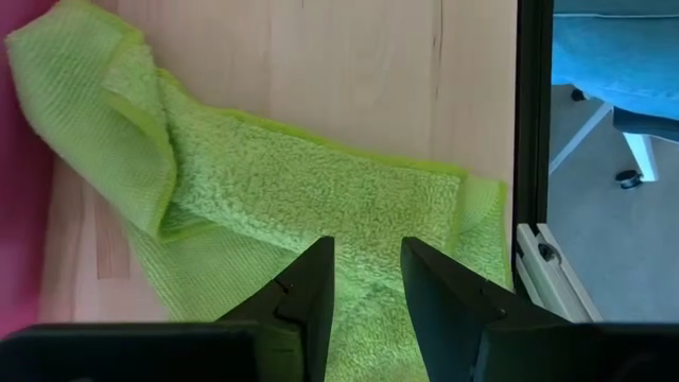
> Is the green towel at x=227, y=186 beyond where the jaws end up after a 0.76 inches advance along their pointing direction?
Yes.
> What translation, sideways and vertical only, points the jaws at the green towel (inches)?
Left 2.4 inches; up 0.3 inches.
